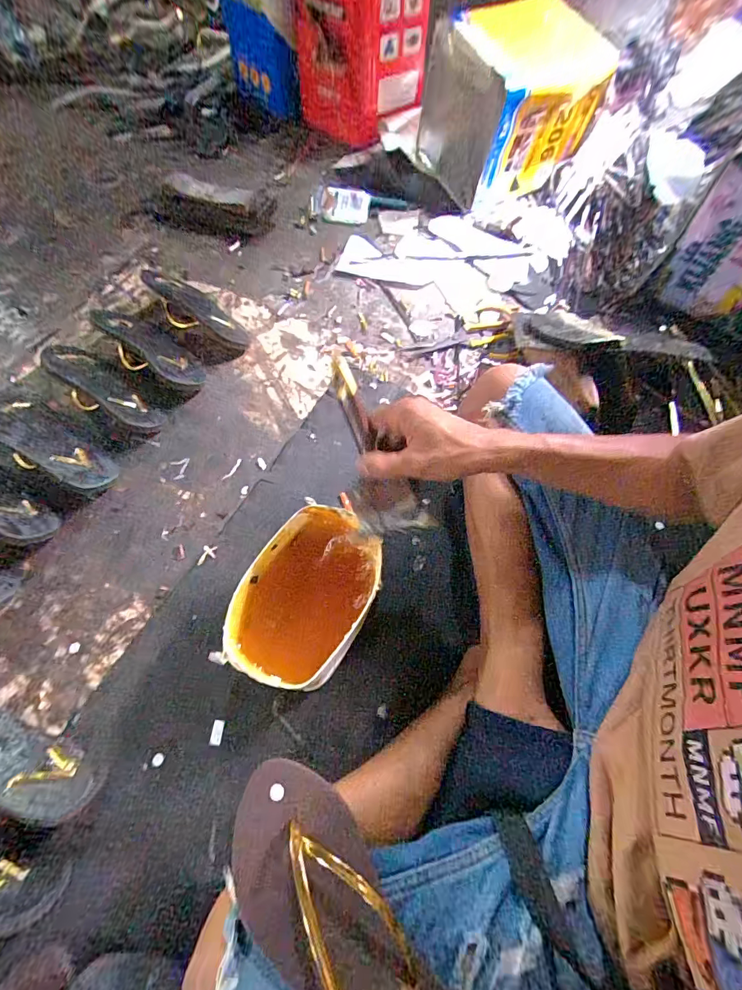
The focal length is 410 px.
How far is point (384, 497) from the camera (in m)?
0.41
